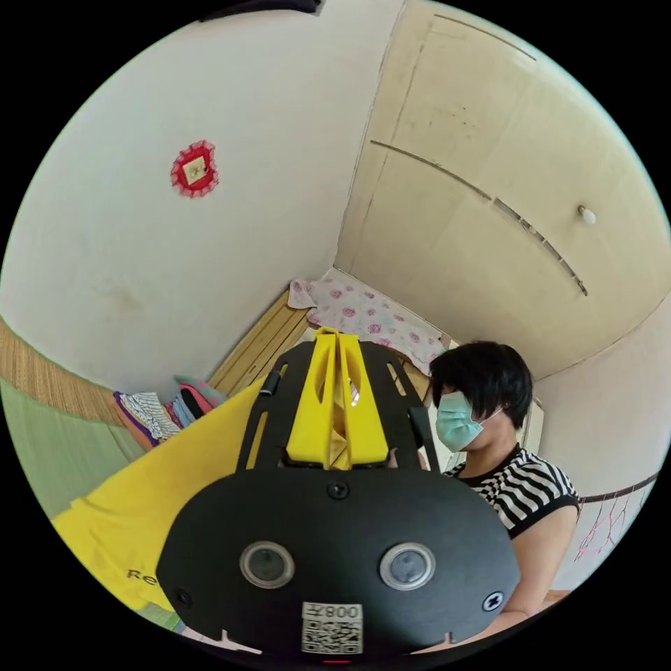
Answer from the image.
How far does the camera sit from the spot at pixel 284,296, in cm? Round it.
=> 292 centimetres
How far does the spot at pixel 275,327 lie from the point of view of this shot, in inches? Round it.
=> 108 inches
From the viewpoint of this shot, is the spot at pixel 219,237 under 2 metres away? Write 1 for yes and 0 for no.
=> 1
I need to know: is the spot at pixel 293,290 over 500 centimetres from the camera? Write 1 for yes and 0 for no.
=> 0
